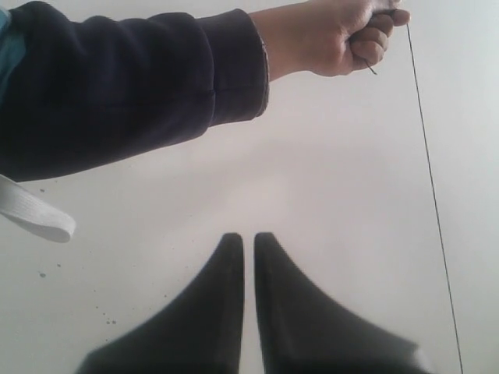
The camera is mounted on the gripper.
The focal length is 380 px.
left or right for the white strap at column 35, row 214 Left.
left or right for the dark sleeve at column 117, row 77 Left.
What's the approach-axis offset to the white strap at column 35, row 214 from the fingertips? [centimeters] ~3.3 centimeters.
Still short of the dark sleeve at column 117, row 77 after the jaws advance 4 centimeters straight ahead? Yes.
